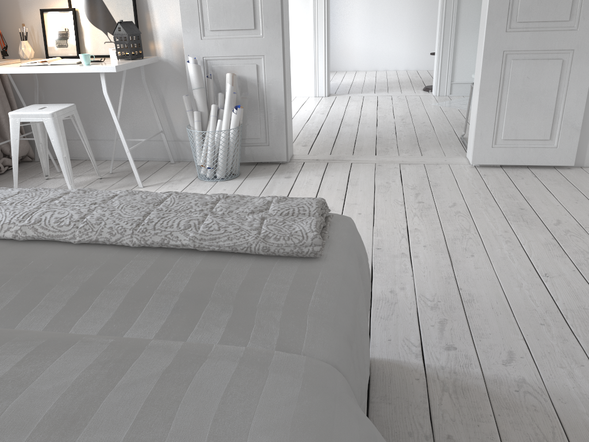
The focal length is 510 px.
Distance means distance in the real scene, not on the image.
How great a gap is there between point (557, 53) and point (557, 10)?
0.83ft

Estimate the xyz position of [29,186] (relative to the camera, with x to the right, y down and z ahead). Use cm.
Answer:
(-180, -22, 347)

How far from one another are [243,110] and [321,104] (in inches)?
110

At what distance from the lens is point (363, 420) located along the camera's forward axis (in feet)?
2.60

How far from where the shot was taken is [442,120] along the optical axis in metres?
5.02

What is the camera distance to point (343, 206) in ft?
9.79

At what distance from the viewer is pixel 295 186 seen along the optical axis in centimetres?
329

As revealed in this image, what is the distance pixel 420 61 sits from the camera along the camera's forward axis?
8.84 m

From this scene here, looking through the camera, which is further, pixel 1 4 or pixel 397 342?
pixel 1 4

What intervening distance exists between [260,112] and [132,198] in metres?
2.37

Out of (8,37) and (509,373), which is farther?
(8,37)

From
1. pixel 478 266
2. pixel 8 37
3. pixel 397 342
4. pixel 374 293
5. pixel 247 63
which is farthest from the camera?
pixel 8 37

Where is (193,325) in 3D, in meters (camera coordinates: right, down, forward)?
(-0.18, 0.19, 0.91)

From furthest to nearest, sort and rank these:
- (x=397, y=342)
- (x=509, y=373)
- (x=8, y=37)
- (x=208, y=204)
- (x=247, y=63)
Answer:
(x=8, y=37)
(x=247, y=63)
(x=397, y=342)
(x=509, y=373)
(x=208, y=204)

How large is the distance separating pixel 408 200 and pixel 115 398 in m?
2.51

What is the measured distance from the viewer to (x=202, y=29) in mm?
3403

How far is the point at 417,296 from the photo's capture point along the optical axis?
6.55ft

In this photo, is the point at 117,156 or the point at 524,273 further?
the point at 117,156

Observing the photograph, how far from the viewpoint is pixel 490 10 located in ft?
10.4

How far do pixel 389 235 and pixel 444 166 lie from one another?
4.20 feet

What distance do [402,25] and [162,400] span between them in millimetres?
8949

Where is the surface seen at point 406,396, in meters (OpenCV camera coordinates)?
(0.33, 0.52, 1.49)

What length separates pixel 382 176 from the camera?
3.42 m
